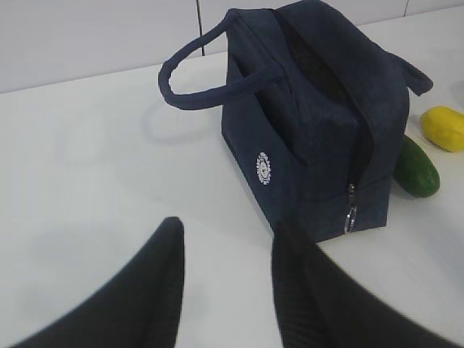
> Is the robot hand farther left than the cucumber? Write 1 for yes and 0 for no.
1
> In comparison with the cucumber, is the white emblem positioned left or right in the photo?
Left
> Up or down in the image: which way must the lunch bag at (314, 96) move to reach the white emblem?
Down
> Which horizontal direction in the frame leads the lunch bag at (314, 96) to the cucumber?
Right
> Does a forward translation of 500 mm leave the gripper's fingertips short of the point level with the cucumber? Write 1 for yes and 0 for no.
0
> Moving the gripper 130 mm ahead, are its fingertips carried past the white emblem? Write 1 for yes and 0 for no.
0
